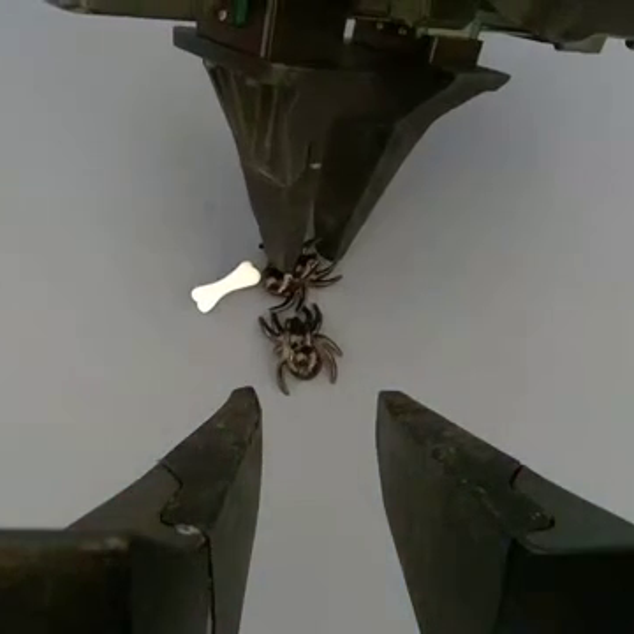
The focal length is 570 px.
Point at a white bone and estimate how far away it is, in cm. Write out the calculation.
Pixel: (226, 286)
Opposite edges: (195, 303), (255, 269)
Span in pixels = sqrt((255 - 195)**2 + (303 - 269)**2) = 69 px
True span ~ 2.5 cm
Depth = focal length * true span / span in pixels = 570 * 2.5 / 69 = 20.7 cm
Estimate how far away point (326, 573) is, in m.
0.184
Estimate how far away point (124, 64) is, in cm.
22.9
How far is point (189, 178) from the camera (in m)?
0.217
